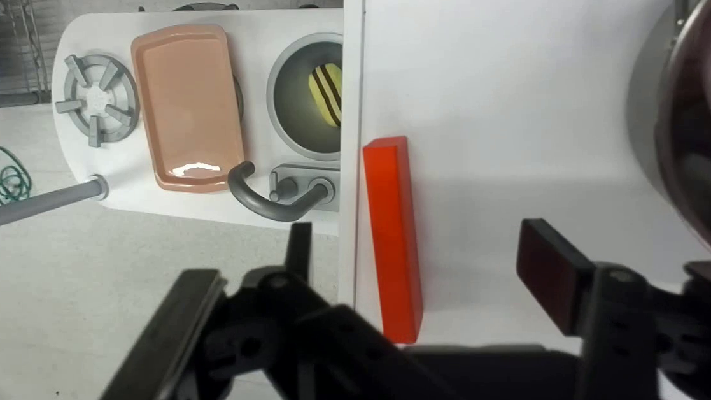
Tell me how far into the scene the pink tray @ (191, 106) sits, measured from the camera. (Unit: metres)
About 0.648 m from the camera.
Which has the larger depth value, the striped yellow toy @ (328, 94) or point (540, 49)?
the striped yellow toy @ (328, 94)
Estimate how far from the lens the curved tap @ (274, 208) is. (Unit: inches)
Somewhere near 19.6 in.
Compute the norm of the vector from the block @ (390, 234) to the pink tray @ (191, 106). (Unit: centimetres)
Estimated: 53.2 cm.
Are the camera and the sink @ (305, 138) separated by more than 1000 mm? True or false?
False
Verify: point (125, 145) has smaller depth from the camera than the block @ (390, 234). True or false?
False
